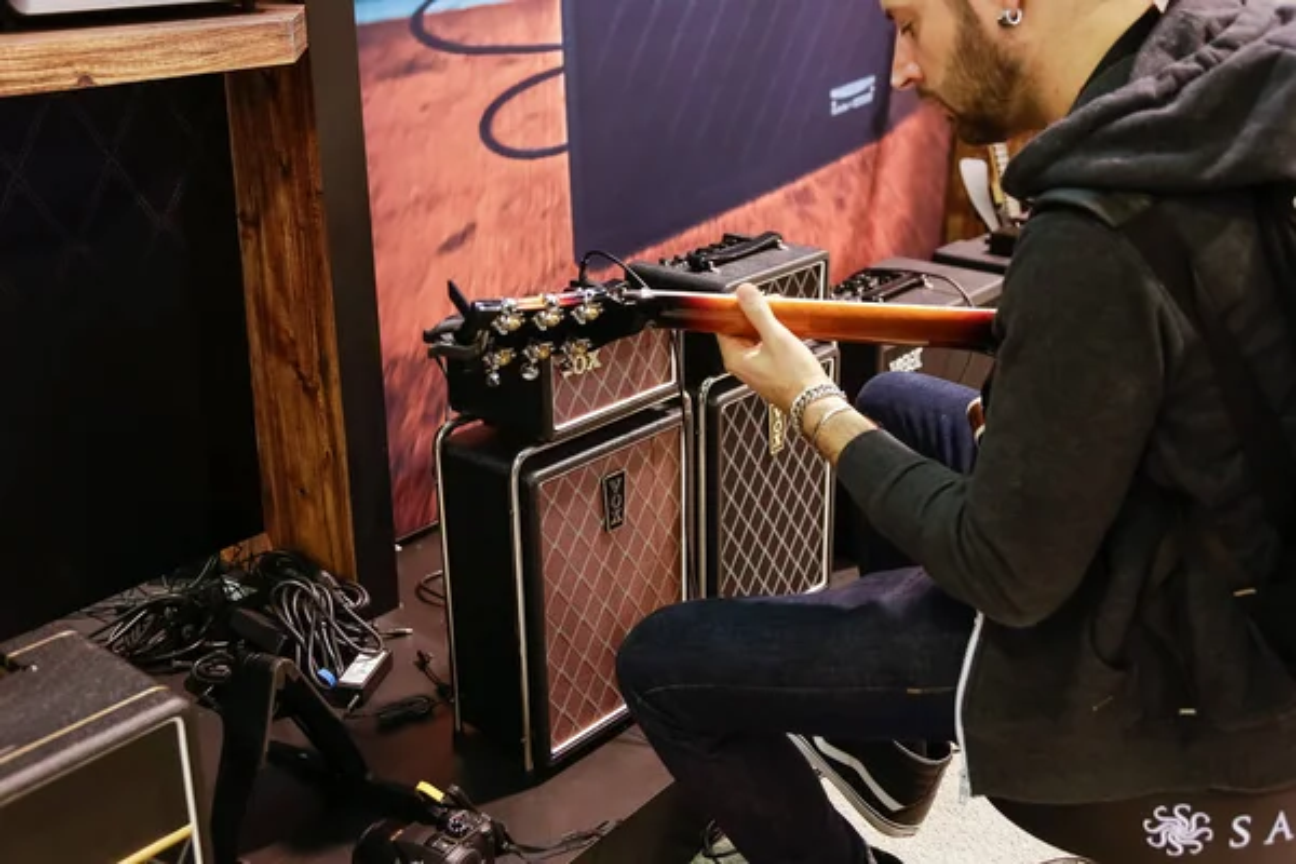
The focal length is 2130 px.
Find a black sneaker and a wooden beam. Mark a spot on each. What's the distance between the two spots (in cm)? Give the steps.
Black sneaker: pixel (882, 778), depth ≈ 256.7 cm
Wooden beam: pixel (292, 314), depth ≈ 290.9 cm
Difference in the image plane ≈ 95.9 cm
Depth difference = 290.9 - 256.7 = 34.2 cm
Straight-line distance = sqrt(difference in the image plane^2 + depth difference^2) = sqrt(95.9^2 + 34.2^2) = 101.8 cm
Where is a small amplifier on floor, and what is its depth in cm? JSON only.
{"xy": [558, 573], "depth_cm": 264.6}
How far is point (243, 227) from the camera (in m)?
2.942
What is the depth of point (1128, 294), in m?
1.963
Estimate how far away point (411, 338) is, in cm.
317.4
